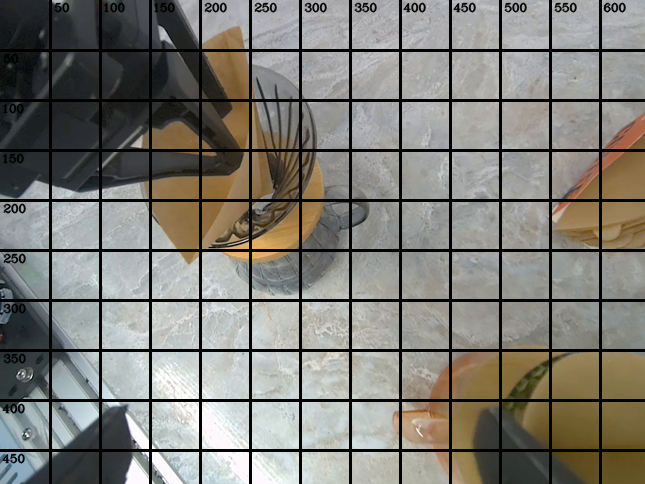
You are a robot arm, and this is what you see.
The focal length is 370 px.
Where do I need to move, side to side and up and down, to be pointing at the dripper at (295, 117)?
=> left by 3 millimeters; up by 38 millimeters
